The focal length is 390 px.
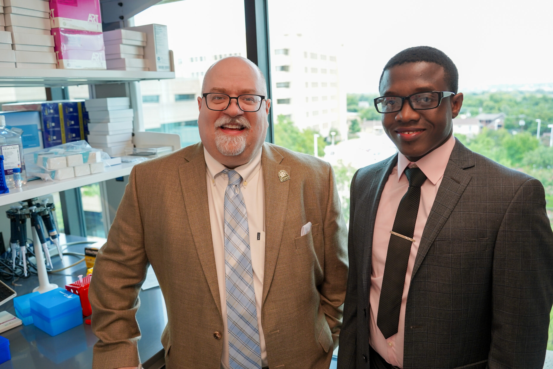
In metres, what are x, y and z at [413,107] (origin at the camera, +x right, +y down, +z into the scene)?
(0.38, -0.21, 1.08)

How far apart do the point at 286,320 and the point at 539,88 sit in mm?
1352

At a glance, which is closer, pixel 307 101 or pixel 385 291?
pixel 385 291

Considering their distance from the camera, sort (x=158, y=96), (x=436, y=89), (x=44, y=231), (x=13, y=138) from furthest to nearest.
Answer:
1. (x=158, y=96)
2. (x=44, y=231)
3. (x=13, y=138)
4. (x=436, y=89)

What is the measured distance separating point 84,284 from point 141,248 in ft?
1.94

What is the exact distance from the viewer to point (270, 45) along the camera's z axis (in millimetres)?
2240

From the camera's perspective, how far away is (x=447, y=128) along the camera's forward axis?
1.11 metres

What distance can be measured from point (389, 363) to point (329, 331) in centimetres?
31

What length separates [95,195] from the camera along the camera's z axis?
8.86 feet

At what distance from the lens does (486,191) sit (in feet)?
3.43

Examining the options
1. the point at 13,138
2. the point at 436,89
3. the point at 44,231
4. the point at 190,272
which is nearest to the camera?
the point at 436,89

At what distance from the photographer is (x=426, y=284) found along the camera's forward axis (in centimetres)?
108

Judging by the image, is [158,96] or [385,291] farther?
[158,96]

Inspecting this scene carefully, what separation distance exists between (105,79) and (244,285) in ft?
4.04

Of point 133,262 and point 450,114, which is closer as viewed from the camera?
point 450,114

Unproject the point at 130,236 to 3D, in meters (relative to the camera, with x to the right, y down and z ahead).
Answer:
(-0.51, 0.18, 1.38)

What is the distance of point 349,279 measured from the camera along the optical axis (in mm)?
1376

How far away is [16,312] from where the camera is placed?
67.6 inches

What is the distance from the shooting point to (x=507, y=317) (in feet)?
3.33

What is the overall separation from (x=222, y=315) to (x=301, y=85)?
1343mm

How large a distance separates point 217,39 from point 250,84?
111 cm

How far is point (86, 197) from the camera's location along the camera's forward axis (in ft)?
9.16

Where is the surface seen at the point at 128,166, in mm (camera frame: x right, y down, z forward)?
(-752, -92, 1997)
